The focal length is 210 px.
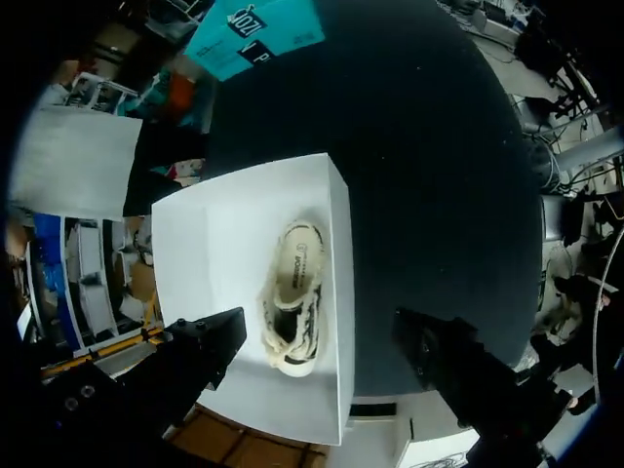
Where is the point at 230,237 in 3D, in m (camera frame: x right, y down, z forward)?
(-0.173, -0.008, 0.366)

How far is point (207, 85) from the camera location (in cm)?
127.0

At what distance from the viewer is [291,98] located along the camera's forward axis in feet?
1.073

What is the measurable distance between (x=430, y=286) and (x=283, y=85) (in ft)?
1.536

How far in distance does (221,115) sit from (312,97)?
8.79 inches

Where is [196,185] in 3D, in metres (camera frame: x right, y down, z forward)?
(-0.158, -0.071, 0.218)

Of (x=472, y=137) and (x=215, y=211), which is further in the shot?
(x=215, y=211)

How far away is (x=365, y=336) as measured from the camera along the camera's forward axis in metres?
0.311

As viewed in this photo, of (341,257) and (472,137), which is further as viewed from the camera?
(472,137)

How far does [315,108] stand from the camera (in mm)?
316

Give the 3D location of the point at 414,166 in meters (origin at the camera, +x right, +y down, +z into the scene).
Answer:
(0.145, -0.117, 0.281)

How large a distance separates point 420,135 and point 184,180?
1508 mm

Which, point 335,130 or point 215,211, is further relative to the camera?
point 215,211

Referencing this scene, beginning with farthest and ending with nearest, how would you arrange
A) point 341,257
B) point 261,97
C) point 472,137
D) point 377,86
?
point 261,97 → point 377,86 → point 472,137 → point 341,257

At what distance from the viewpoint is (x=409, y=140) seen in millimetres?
280

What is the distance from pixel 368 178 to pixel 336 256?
0.167m

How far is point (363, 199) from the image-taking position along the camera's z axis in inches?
11.99

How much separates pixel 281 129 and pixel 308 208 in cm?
16.4

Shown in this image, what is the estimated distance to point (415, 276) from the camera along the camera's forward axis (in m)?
0.289

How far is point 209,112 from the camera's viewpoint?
1357 mm

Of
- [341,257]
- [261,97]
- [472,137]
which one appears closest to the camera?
[341,257]

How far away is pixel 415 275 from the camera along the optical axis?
28.9 centimetres

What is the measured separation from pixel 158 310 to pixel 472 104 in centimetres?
240.7
